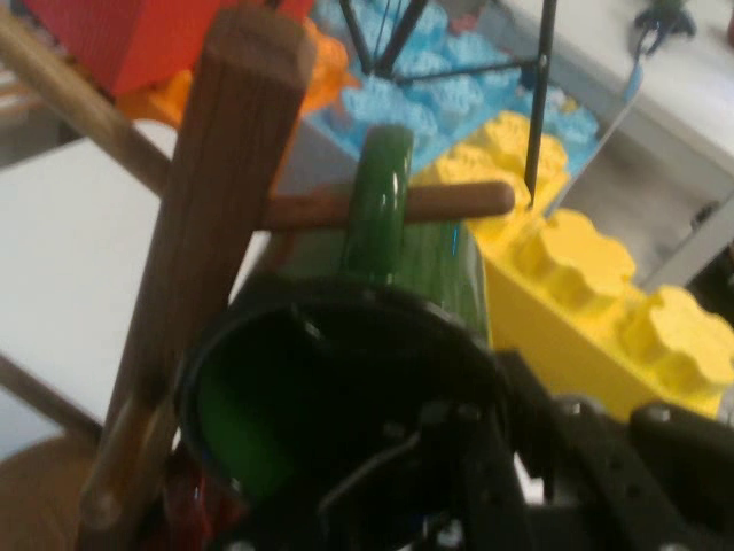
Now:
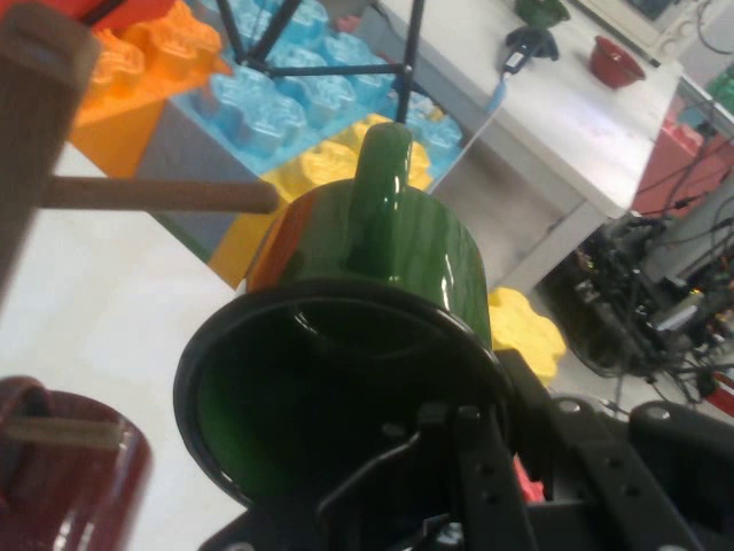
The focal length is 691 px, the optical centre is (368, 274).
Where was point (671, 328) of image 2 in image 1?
out of view
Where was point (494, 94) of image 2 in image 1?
[631, 80]
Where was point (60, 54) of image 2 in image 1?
[283, 52]
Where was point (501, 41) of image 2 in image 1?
[630, 24]
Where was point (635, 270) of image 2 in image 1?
out of view
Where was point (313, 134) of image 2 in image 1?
[444, 140]
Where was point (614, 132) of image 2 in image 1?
out of view
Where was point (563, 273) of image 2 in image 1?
[713, 266]
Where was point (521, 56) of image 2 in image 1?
[656, 36]
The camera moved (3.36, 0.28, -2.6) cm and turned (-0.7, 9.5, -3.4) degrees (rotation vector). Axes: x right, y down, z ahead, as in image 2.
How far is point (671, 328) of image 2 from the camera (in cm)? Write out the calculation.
In image 1: out of view, so can't triangulate
Depth ~ 221.7 cm
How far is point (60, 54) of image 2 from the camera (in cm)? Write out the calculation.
In image 1: (283, 52)
Lens distortion: small
Without the rotation = (283, 52) rotated by (0.7, -9.5, 3.4) degrees = (177, 27)
Disparity in x = 177 - 60 = 117 px
Pixels from centre = 177 - 368 = -191 px
Depth = (focal length * move right - pixels from centre * move ahead) / disparity = (691 * 3.36 - (-191) * (-2.6)) / 117 = (2321.76 - 496.6) / 117 = 1825.16 / 117 = 15.6 cm
